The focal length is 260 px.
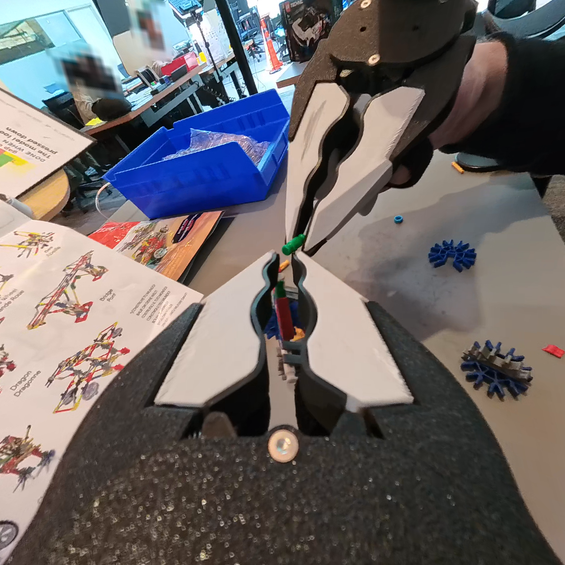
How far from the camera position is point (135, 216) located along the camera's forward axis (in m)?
0.568

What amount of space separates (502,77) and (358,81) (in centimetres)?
10.9

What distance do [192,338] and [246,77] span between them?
1539mm

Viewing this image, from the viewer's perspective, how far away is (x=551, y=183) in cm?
117.5

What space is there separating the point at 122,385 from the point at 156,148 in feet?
2.072

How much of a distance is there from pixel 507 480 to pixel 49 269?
236 mm

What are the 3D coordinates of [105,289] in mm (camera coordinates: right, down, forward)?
(-120, 4, 179)

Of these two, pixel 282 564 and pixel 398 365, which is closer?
pixel 282 564

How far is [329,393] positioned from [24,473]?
16.4cm

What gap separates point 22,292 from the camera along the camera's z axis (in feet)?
0.531

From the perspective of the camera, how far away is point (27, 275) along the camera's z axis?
16.7cm

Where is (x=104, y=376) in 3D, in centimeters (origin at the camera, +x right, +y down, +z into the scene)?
(-10.6, 5.6, 15.7)

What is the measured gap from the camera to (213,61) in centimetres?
247.3

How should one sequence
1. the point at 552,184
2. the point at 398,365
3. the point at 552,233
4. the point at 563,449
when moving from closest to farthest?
1. the point at 398,365
2. the point at 563,449
3. the point at 552,233
4. the point at 552,184

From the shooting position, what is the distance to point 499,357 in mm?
167

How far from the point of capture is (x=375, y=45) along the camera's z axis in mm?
141

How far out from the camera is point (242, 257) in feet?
1.149

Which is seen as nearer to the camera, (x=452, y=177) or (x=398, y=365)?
(x=398, y=365)

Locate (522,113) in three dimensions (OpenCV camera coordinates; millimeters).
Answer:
(176, -124, 184)

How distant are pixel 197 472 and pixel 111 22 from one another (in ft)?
9.336

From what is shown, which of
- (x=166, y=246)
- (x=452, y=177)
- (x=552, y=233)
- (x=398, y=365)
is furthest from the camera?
(x=166, y=246)

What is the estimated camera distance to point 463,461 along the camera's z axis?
5.2 cm

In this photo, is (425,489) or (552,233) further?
(552,233)
